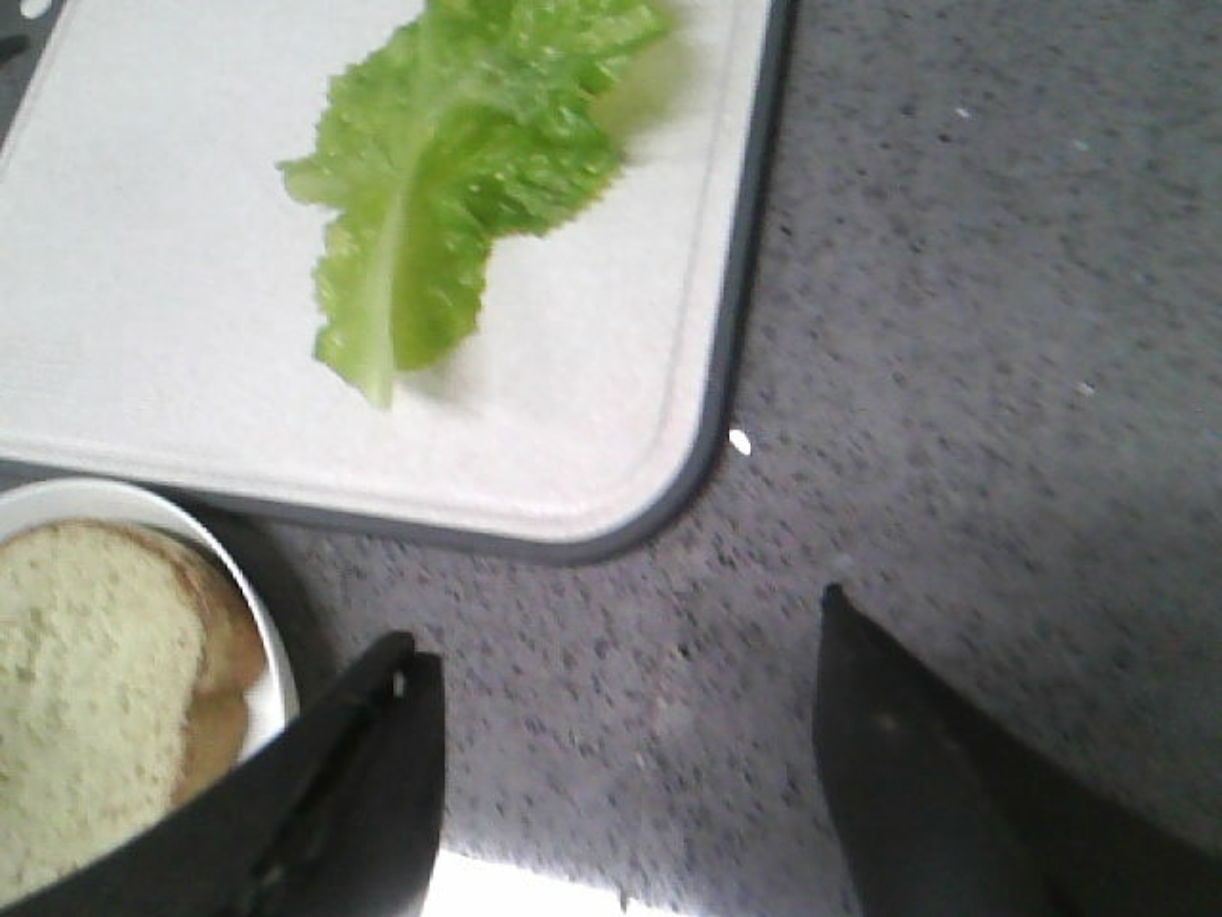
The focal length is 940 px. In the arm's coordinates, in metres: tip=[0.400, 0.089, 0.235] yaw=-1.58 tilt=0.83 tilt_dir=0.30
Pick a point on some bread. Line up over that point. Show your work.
Bread: at (128, 639)
Going straight down, the gripper lands at: (792, 772)
Gap right in the image ≈ -0.171 m
Gap up in the image ≈ 0.040 m
Image right, in the arm's axes = (cos(yaw), sin(yaw)) = (cos(-1.58), sin(-1.58)) = (-0.009, -1.000)
Image up, in the arm's axes = (-sin(yaw), cos(yaw)) = (1.000, -0.009)
Move = gap right · image right + gap up · image up = -0.171 · (-0.009, -1.000) + 0.040 · (1.000, -0.009) = (0.042, 0.171) m
Target = tip + move = (0.400, 0.089) + (0.042, 0.171) = (0.442, 0.260) m
Length of the move = √(0.042² + 0.171²) = 0.176 m
Already lined up (within 0.02 m)? 0.176 ≥ 0.02, so no
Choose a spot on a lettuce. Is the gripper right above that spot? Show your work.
Lettuce: at (461, 138)
Going straight down, the gripper lands at: (792, 772)
Gap right in the image ≈ -0.078 m
Gap up in the image ≈ 0.185 m
Image right, in the arm's axes = (cos(yaw), sin(yaw)) = (cos(-1.58), sin(-1.58)) = (-0.009, -1.000)
Image up, in the arm's axes = (-sin(yaw), cos(yaw)) = (1.000, -0.009)
Move = gap right · image right + gap up · image up = -0.078 · (-0.009, -1.000) + 0.185 · (1.000, -0.009) = (0.186, 0.076) m
Target = tip + move = (0.400, 0.089) + (0.186, 0.076) = (0.586, 0.165) m
Length of the move = √(0.186² + 0.076²) = 0.201 m
Lined up (within 0.02 m)? 0.201 ≥ 0.02, so no
